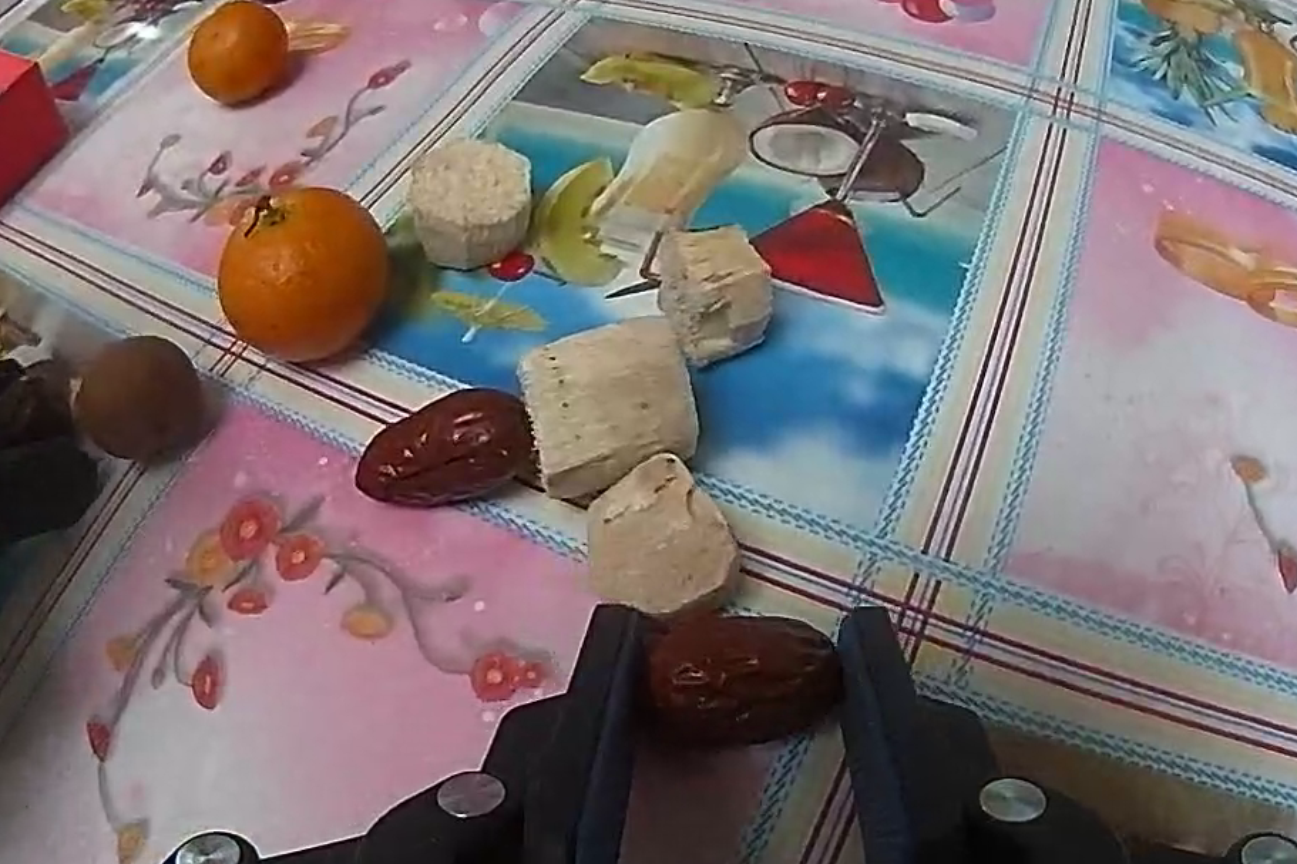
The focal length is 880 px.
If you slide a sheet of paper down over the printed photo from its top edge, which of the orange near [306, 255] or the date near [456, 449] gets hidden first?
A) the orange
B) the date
A
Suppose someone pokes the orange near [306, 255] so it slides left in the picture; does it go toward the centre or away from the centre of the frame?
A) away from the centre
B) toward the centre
A
